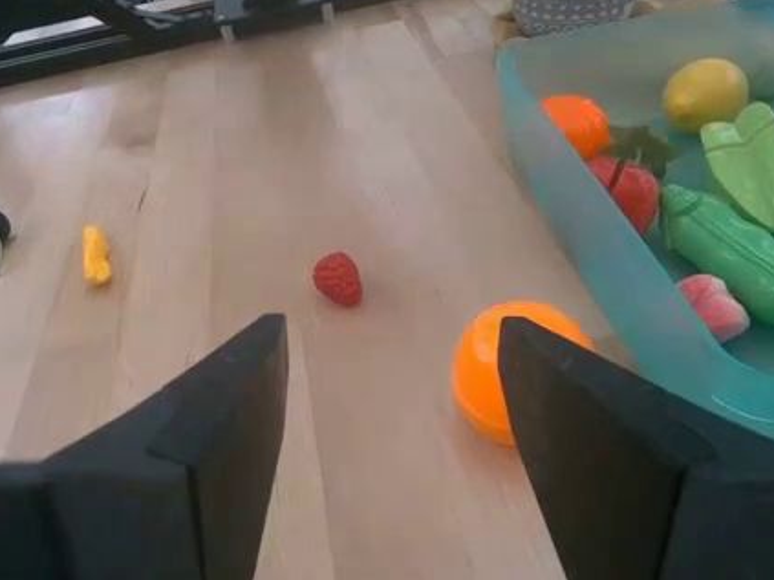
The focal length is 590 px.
(1) Taking image rows numbered from the bottom, is the row of the yellow lemon located at column 707, row 92 minus the row of the orange fruit located at column 482, row 374 positive or negative?
Solution: positive
(2) Suppose the image is mirrored so that its top and bottom trade places. Is the yellow lemon located at column 707, row 92 then on the left or right side?
Solution: right
(3) A tray lid slides in from the camera's right side. Which is hidden last: the yellow lemon located at column 707, row 92 or the orange fruit located at column 482, row 374?
Solution: the orange fruit
(4) Moving the center of a region of interest from the orange fruit located at column 482, row 374 over to the red strawberry located at column 337, row 277, is the horizontal move to the right or left?
Solution: left
(5) For a time-of-flight sensor at the lens, would the yellow lemon located at column 707, row 92 or the orange fruit located at column 482, row 374 return its echo later? Answer the yellow lemon located at column 707, row 92 or the orange fruit located at column 482, row 374.
Solution: the yellow lemon
(6) Scanning the photo bottom row first and moving up, which gets encountered later, the orange fruit located at column 482, row 374 or the red strawberry located at column 337, row 277?
Solution: the red strawberry
